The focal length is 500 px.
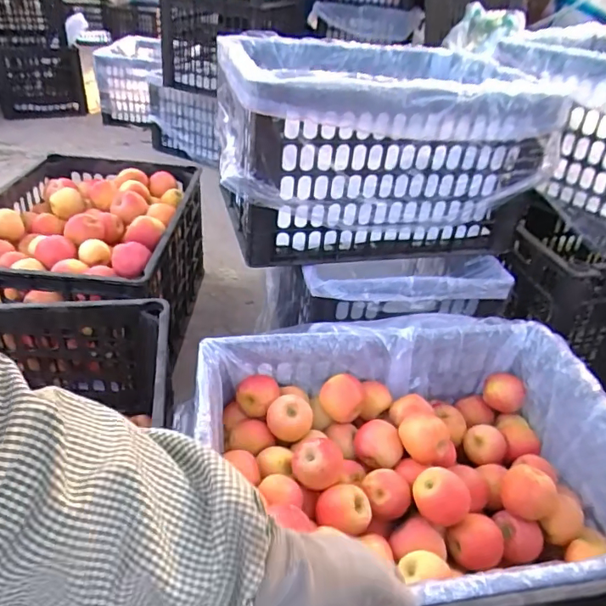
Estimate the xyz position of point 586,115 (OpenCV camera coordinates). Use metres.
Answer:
(0.487, -0.321, 0.855)

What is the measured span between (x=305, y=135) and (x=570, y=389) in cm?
48.4

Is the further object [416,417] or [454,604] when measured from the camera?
[416,417]

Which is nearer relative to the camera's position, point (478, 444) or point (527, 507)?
point (527, 507)

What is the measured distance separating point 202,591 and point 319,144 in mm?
582

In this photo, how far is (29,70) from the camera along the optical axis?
2066 millimetres

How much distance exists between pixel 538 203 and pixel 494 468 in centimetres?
60.8

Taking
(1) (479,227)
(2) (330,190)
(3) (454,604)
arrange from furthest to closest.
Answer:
(1) (479,227) → (2) (330,190) → (3) (454,604)

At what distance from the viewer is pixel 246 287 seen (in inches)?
48.90

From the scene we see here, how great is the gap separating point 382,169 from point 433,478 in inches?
17.44

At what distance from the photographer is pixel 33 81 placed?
2082 mm

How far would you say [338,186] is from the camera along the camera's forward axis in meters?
0.74

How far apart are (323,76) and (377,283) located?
308 millimetres

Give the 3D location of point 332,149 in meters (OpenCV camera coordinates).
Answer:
(0.042, -0.218, 0.709)

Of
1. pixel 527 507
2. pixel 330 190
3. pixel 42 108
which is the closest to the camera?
pixel 527 507

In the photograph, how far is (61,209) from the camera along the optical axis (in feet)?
3.14

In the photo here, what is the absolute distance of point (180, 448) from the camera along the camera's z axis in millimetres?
309

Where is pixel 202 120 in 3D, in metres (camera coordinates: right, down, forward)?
(-0.362, -0.655, 1.793)

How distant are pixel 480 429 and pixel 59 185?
0.90 meters

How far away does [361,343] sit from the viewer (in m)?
0.67

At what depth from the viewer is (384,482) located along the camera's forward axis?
0.56 m

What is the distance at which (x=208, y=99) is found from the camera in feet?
5.54

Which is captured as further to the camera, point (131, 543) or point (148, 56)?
point (148, 56)
